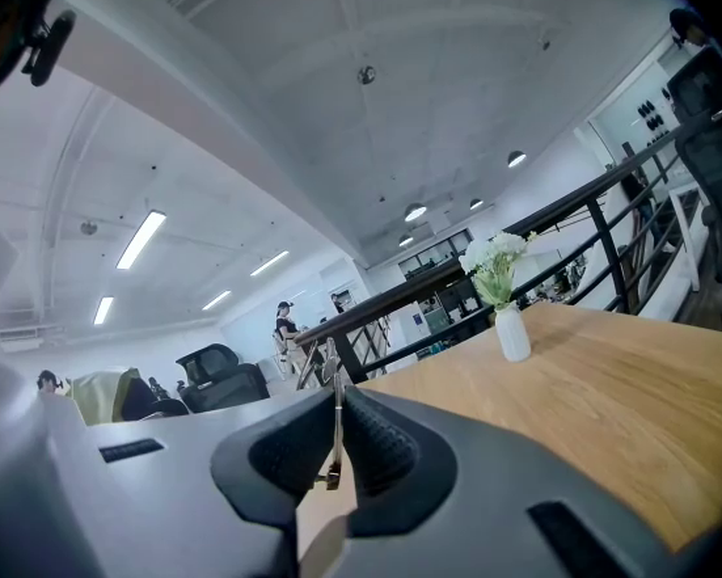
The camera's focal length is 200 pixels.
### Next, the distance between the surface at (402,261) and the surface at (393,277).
about 0.6 metres

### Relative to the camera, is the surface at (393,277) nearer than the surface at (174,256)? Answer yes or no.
no

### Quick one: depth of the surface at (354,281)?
about 5.4 metres

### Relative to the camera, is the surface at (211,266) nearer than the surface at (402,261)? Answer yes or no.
yes

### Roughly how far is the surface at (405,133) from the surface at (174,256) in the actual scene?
about 5.3 metres

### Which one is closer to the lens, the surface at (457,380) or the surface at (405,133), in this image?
the surface at (457,380)

